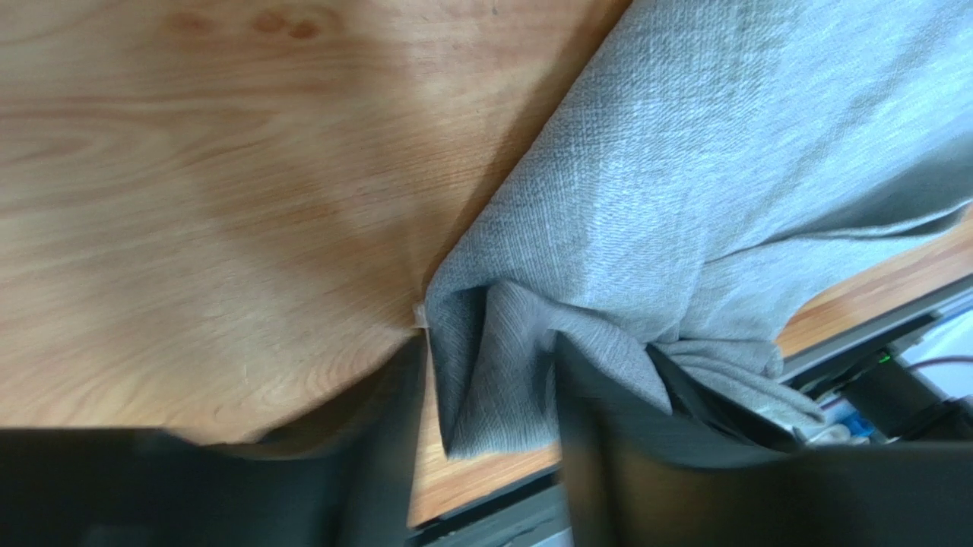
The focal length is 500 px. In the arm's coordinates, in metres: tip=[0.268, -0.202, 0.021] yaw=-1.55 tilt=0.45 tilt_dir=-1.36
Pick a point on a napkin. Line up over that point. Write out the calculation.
Napkin: at (686, 194)
Going straight down, the gripper lands at: (491, 341)
Error right in the image ≈ 0.065 m
Error up in the image ≈ 0.033 m
Image right, in the arm's axes = (cos(yaw), sin(yaw)) = (cos(-1.55), sin(-1.55)) = (0.021, -1.000)
Image up, in the arm's axes = (-sin(yaw), cos(yaw)) = (1.000, 0.021)
Move = error right · image right + error up · image up = 0.065 · (0.021, -1.000) + 0.033 · (1.000, 0.021) = (0.034, -0.064) m
Goal = tip + move = (0.268, -0.202) + (0.034, -0.064) = (0.302, -0.266) m
Length of the move = √(0.034² + (-0.064)²) = 0.072 m
Lined up already (within 0.02 m)? 0.072 ≥ 0.02, so no
